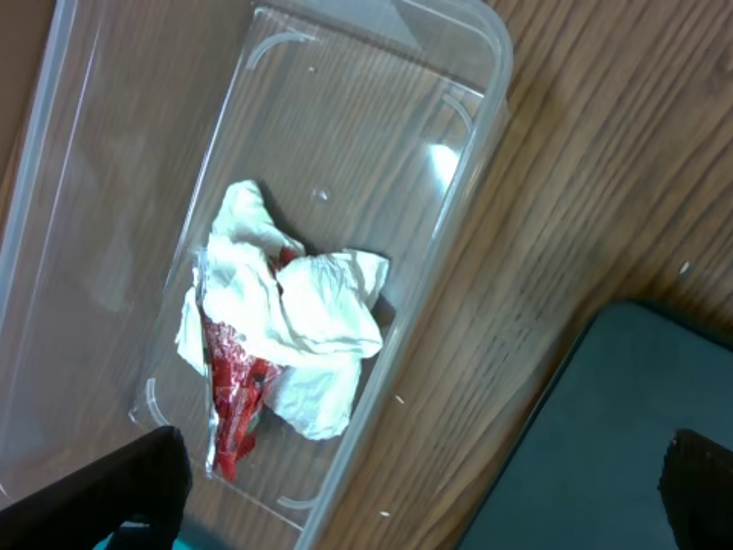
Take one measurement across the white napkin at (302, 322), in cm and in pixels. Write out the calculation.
True span ≈ 10.0 cm
Opposite edges: (204, 265), (364, 358)
Span in the image = sqrt((364 - 204)^2 + (358 - 265)^2) = 185 px
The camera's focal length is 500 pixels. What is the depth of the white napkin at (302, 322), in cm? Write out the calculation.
Depth = focal length * true span / span in the image = 500 * 10.0 / 185 = 27.0 cm
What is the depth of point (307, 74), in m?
0.280
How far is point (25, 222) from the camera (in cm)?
22.5
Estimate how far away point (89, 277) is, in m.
0.277
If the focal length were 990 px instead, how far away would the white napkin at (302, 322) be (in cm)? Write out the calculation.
Depth = focal length * true span / span in the image = 990 * 10.0 / 185 = 53.5 cm
